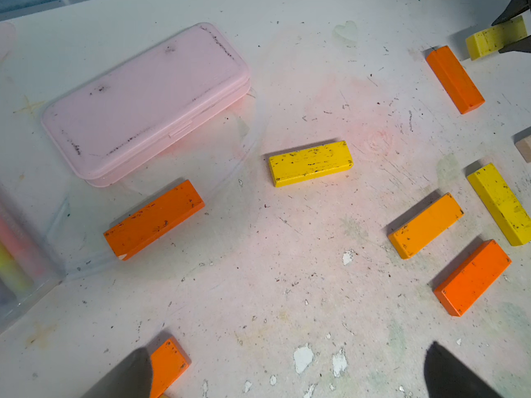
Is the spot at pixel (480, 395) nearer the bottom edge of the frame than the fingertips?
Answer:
yes
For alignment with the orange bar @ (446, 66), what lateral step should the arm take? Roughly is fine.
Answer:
right by 0.20 m
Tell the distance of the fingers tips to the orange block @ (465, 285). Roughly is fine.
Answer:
0.27 m
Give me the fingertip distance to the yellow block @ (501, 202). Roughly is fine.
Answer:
0.33 m
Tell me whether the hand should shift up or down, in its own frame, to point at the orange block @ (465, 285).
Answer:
down
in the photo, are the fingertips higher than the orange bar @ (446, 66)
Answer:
no
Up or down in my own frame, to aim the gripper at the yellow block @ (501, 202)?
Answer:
down
